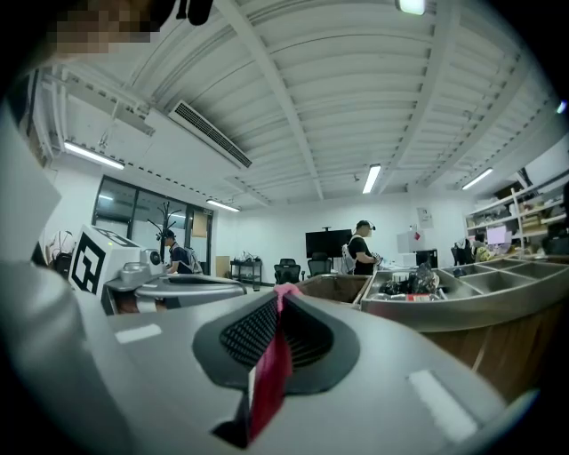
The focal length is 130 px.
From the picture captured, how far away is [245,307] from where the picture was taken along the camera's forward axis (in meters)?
0.073

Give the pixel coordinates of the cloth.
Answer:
(271,373)

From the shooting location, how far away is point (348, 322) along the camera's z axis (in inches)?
2.32

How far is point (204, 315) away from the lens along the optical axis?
0.058 metres

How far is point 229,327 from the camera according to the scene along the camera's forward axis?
5.4 centimetres

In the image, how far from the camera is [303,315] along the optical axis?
7.5 cm

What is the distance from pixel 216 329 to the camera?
1.95 inches

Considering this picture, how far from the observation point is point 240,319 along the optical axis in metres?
0.061

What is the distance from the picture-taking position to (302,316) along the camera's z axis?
76mm
